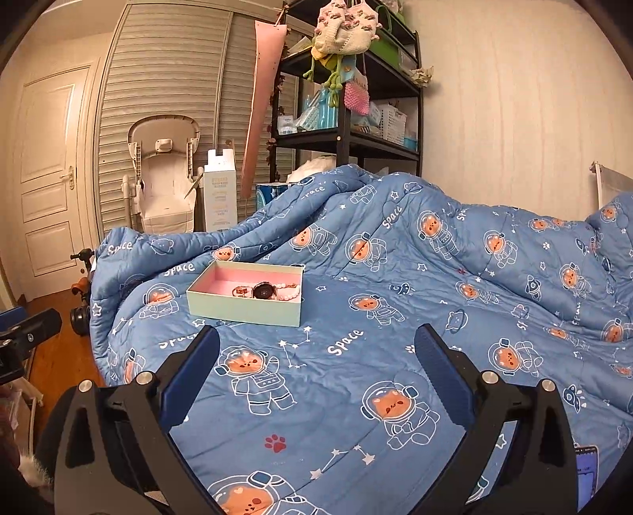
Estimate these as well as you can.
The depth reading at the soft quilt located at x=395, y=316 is 17 inches.
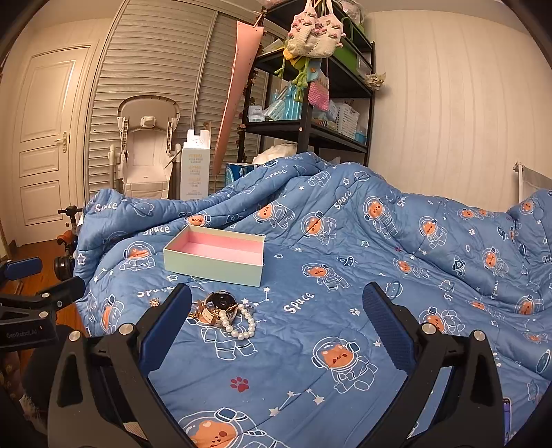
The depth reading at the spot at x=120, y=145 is 45 inches.
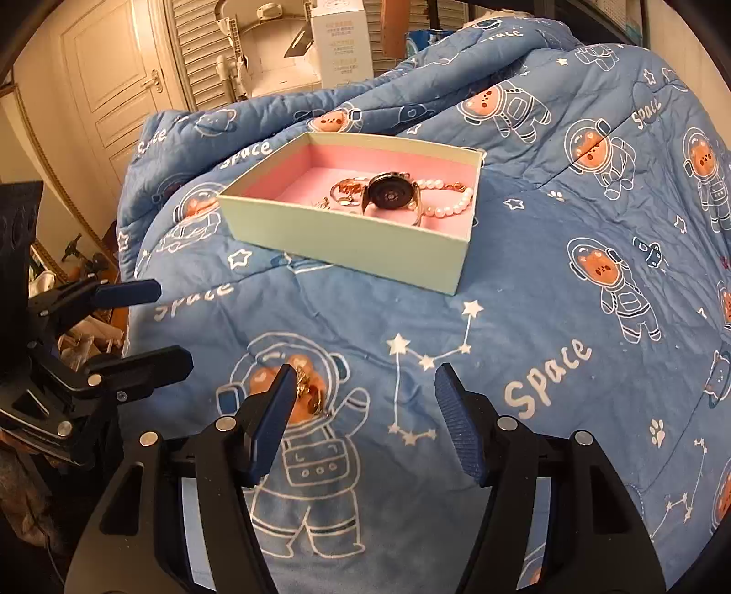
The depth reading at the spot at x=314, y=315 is 7 inches.
